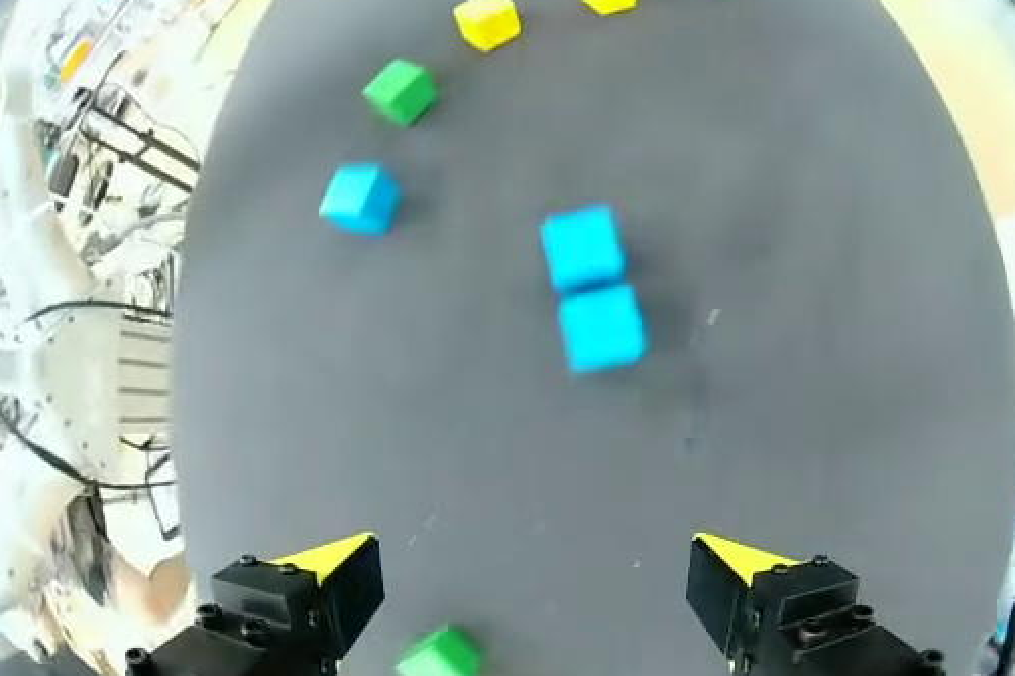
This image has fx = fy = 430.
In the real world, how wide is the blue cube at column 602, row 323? 3.4 cm.
